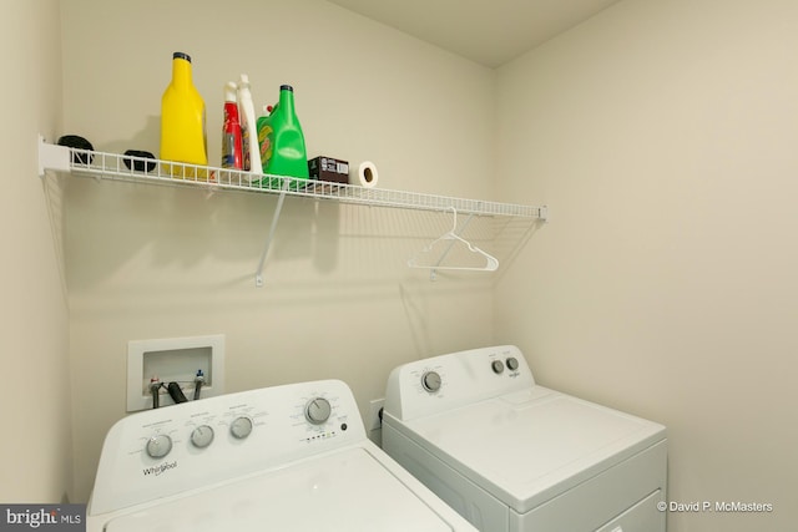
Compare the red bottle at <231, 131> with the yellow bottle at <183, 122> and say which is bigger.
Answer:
yellow bottle
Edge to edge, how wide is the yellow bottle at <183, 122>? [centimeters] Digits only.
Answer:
10.1
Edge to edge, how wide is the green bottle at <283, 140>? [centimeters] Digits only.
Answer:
11.4
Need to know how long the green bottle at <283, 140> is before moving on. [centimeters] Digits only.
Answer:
27.2
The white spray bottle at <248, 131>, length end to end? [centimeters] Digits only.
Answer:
27.6
